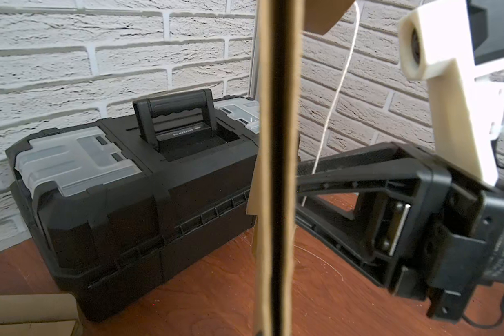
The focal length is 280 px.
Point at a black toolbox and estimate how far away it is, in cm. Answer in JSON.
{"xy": [130, 190], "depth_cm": 31.0}
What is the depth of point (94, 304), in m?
0.329
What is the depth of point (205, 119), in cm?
45.1
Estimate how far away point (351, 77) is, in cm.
64.7
